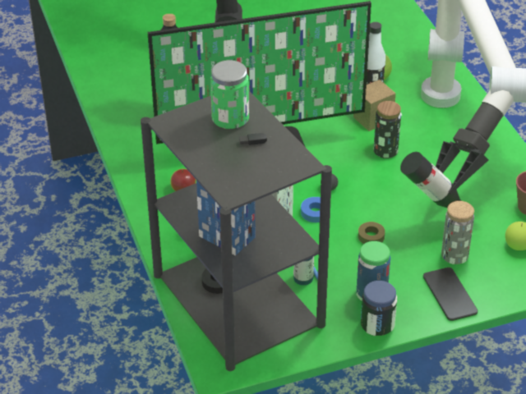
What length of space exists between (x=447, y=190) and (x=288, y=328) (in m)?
0.489

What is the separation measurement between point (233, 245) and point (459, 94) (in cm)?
100.0

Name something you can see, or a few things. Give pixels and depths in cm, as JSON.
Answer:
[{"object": "monitor", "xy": [277, 60], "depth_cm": 306.7}, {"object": "jar", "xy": [387, 130], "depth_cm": 317.4}]

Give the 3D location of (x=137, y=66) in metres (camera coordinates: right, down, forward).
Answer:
(-0.336, -0.350, 3.528)

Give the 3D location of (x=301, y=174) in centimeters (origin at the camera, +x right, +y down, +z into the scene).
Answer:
(7.3, -4.3, 252.1)

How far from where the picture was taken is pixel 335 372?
369.7 cm

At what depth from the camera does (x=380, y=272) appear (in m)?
2.809

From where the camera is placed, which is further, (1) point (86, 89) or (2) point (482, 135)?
(1) point (86, 89)

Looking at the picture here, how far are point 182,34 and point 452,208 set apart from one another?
0.717m

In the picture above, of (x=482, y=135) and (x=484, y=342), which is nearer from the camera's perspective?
(x=482, y=135)

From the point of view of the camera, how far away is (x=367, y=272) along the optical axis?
9.222 feet

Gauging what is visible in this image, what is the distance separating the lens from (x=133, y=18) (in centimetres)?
369.8

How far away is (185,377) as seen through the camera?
3684 mm

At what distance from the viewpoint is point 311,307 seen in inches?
113.05

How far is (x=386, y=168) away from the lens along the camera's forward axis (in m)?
3.214

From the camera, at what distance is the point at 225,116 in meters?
2.596

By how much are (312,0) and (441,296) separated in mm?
1203

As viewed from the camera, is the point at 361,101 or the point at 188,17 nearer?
the point at 361,101
